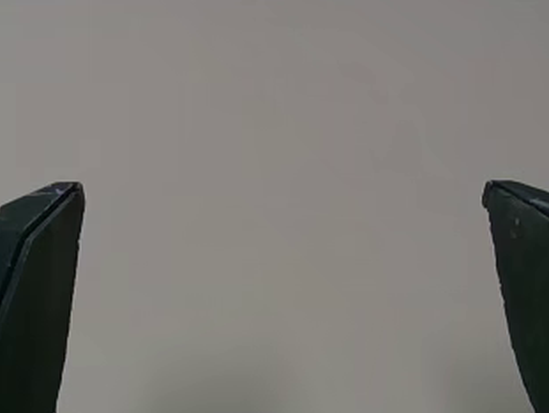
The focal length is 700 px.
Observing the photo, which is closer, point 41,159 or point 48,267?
point 48,267

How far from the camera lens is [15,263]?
91mm

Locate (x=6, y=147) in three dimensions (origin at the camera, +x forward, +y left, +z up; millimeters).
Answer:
(281, 111, 25)

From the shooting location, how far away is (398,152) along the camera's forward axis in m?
0.287

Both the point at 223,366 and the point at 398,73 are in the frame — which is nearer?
the point at 223,366

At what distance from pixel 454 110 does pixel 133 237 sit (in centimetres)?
15.8

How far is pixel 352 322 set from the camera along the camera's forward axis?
0.701 feet

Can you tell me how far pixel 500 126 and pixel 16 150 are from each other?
0.206 meters

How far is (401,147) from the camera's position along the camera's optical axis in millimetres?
290

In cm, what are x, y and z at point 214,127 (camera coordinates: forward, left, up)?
(29.8, 2.6, 3.4)

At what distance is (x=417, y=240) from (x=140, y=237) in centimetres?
9.6

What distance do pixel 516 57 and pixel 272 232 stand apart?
0.185 m

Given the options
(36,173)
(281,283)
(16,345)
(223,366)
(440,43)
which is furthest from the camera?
(440,43)

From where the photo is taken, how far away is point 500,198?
0.116 meters

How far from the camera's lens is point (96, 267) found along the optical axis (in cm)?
22.8

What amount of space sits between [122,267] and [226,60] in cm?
15.0

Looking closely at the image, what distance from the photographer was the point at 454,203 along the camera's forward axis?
26.2cm

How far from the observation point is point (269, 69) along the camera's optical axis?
0.338 metres

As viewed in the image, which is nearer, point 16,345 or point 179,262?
point 16,345

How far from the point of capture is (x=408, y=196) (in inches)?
10.37

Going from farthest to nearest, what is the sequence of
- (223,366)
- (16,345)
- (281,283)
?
(281,283)
(223,366)
(16,345)

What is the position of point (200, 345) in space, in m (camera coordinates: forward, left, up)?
(0.204, 0.022, -0.040)
